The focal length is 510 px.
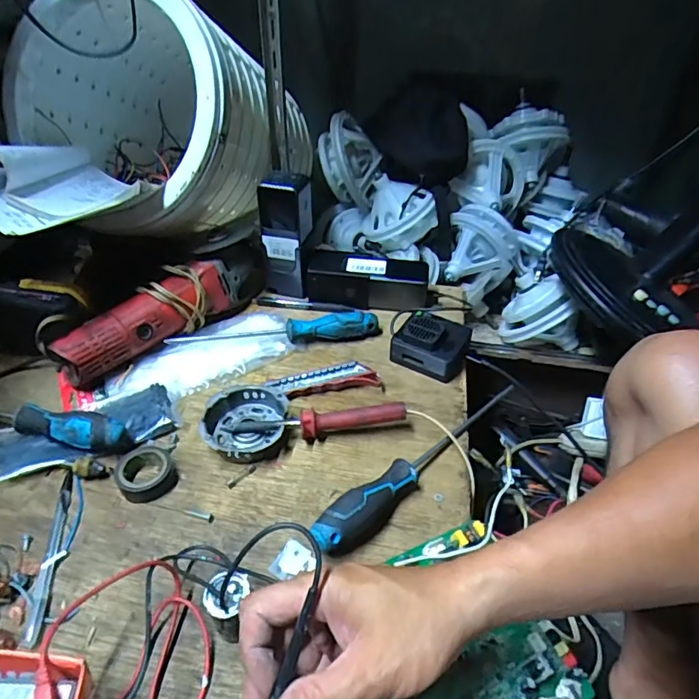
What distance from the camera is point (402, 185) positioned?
0.874 meters

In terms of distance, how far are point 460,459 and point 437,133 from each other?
0.537 meters

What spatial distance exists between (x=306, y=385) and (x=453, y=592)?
12.11 inches

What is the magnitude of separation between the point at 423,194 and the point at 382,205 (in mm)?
74

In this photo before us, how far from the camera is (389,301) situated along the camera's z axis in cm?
67.9

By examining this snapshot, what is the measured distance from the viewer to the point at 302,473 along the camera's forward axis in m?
0.497

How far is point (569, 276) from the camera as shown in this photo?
67.1 centimetres

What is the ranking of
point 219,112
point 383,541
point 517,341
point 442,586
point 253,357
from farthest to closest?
point 517,341 → point 253,357 → point 219,112 → point 383,541 → point 442,586

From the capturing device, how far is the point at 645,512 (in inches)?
12.20

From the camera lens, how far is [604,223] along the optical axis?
0.936m

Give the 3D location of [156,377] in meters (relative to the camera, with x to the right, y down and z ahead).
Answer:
(-0.218, 0.031, 0.584)

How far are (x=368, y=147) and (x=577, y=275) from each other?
0.417 m

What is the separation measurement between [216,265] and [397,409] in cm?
29.5

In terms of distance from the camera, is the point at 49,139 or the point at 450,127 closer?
the point at 49,139

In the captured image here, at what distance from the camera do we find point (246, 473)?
1.630 ft

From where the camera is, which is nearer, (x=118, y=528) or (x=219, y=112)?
(x=118, y=528)

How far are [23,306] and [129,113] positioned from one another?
379mm

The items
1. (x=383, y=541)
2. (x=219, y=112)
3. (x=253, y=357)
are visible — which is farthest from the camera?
(x=253, y=357)

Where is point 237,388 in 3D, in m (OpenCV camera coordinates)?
(-0.118, 0.041, 0.543)

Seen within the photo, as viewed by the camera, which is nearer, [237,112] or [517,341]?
[237,112]

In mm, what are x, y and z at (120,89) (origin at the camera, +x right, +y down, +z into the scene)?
(-332, -379, 747)

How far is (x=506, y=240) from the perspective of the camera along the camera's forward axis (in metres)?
0.862

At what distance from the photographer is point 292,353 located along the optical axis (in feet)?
2.033
